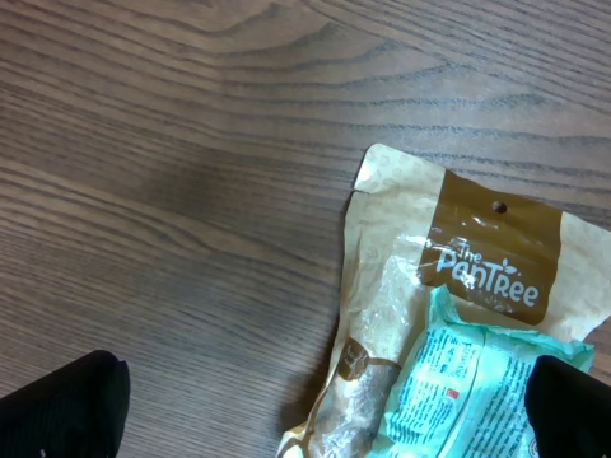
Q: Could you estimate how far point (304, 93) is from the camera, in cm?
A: 21.9 cm from the camera.
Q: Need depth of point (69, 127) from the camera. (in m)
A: 0.229 m or so.
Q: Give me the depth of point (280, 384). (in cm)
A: I'd say 25.3 cm.
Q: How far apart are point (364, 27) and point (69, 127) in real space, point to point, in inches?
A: Somewhere around 6.6 in.
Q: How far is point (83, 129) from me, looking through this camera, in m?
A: Around 0.229 m.
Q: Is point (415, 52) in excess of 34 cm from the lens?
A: No.
